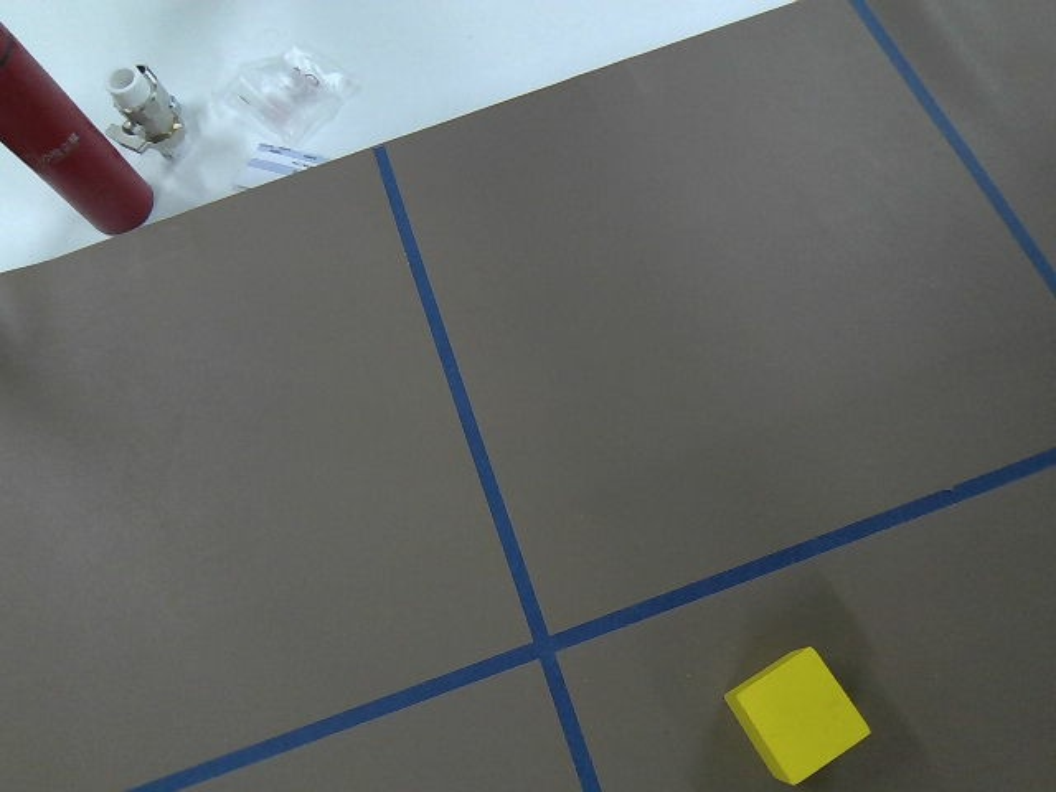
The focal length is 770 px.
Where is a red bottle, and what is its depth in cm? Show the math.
Pixel: (45, 127)
Endpoints: (27, 163), (82, 113)
Size in the image = √((82 - 27)² + (163 - 113)²) = 74 px
Actual size ≈ 6.0 cm
Distance from the camera = focal length × actual size / size in the image = 770 × 6.0 / 74 = 62.4 cm
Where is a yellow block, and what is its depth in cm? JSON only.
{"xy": [797, 716], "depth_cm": 39.7}
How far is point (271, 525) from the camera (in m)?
0.511
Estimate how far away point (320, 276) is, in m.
0.574
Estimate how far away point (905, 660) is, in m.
0.445
